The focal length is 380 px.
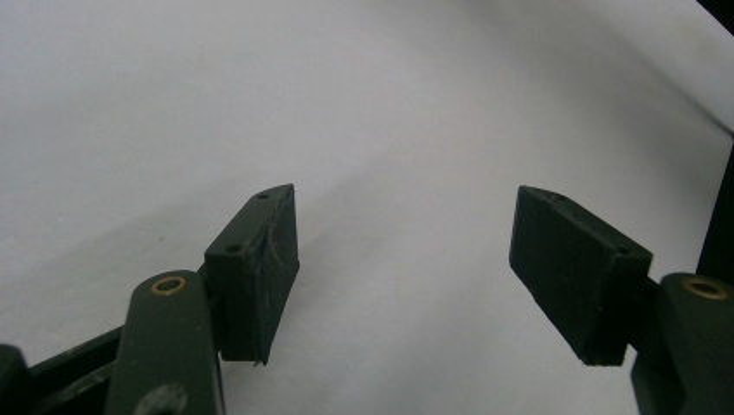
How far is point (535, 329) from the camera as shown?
16.5 cm

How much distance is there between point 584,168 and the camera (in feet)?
0.745

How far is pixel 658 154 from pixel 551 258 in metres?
0.249

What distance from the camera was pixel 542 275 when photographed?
0.091 m

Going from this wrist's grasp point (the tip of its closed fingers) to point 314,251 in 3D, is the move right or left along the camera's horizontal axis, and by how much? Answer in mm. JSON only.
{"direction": "left", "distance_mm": 30}

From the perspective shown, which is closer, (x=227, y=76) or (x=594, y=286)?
(x=594, y=286)

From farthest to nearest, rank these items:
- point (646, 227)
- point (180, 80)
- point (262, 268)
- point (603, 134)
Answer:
point (603, 134) → point (646, 227) → point (180, 80) → point (262, 268)

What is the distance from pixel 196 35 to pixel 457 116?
0.429ft

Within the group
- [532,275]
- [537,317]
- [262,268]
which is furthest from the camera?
[537,317]

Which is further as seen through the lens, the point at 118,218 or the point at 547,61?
the point at 547,61

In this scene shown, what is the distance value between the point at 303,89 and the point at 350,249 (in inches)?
3.02

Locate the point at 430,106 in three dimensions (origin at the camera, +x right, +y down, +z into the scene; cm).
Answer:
(3.3, -5.3, 19.6)

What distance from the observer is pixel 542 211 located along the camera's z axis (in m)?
0.091

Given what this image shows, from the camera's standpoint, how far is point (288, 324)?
0.126 meters

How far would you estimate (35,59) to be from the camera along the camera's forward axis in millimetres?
129

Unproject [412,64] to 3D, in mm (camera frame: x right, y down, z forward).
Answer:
(25, -78, 204)

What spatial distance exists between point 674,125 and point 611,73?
65 mm

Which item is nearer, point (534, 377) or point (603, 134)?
point (534, 377)

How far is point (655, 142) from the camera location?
0.891 ft

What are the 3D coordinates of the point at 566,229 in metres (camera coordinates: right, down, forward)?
(0.043, 0.005, 0.081)

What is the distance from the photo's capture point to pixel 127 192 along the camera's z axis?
123mm

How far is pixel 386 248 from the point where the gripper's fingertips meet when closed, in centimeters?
4.4

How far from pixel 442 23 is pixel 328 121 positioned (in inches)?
4.64

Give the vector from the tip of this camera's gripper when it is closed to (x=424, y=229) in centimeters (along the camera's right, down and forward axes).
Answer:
(1.5, 0.7, 5.2)

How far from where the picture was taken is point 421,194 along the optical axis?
17.1 cm

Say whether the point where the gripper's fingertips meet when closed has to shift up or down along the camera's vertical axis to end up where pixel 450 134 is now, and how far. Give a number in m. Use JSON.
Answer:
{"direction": "up", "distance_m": 0.040}

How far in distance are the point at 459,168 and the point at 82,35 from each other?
0.543 feet
